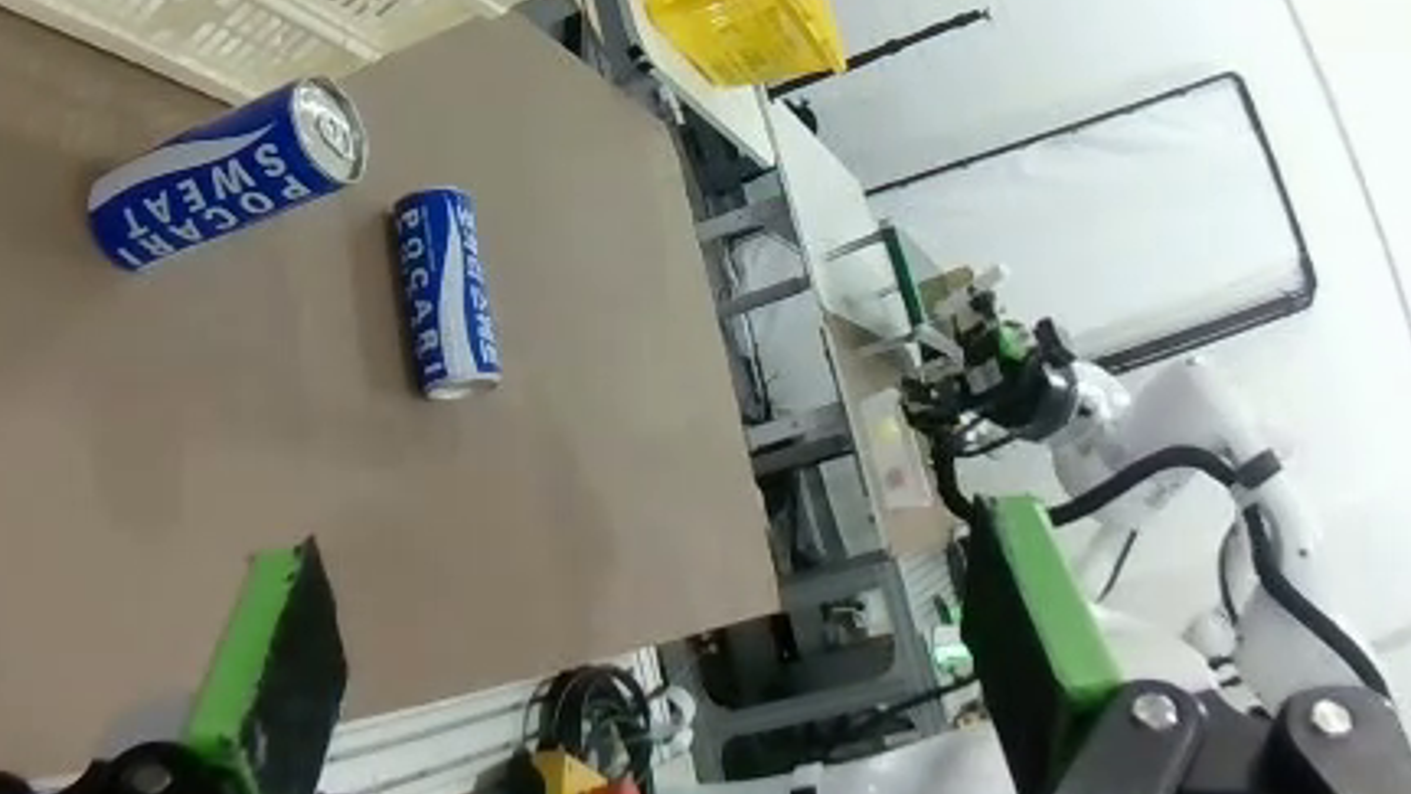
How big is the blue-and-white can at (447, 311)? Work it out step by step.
Real span ≈ 13.5 cm
Edge pixels: (427, 192), (461, 395)
Apparent span = √((461 − 427)² + (395 − 192)²) = 206 px
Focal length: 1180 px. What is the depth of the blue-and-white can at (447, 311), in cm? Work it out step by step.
Depth = focal length × real span / apparent span = 1180 × 13.5 / 206 = 77.3 cm
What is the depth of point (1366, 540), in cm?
352.8
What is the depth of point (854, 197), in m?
3.789
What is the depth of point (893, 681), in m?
2.571
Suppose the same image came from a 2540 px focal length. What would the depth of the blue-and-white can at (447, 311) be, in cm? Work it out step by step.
Depth = focal length × real span / apparent span = 2540 × 13.5 / 206 = 166.5 cm
